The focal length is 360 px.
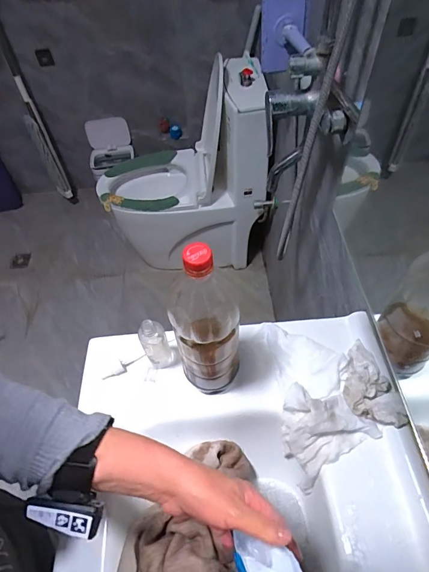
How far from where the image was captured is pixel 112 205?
139.9cm

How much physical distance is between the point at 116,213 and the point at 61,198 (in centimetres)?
62.4

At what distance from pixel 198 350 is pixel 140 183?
1311 millimetres

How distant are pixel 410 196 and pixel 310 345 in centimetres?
164.5

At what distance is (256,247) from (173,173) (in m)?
0.526

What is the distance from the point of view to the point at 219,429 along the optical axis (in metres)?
0.563

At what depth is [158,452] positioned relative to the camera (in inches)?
14.16

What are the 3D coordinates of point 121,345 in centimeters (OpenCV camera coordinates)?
(-15.7, 10.0, 61.7)

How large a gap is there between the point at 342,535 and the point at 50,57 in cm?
171.9

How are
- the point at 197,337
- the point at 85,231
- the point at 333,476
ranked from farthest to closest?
the point at 85,231 > the point at 333,476 > the point at 197,337

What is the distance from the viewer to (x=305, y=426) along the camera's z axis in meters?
0.501

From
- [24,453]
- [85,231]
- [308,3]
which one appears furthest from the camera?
[85,231]

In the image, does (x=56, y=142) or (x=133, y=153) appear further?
(x=133, y=153)

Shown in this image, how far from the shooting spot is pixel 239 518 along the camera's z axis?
0.335 metres

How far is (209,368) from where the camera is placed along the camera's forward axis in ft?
1.592

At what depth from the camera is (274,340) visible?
0.589m

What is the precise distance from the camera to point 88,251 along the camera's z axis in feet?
6.093

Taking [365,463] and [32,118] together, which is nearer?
[365,463]

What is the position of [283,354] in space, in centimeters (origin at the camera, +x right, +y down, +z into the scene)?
(11.2, 11.0, 58.5)

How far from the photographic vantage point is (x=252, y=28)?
166.4 centimetres

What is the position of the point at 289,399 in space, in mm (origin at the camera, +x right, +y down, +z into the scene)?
(108, 164, 523)

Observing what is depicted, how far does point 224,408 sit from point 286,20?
32.32 inches

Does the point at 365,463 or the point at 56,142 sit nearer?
the point at 365,463
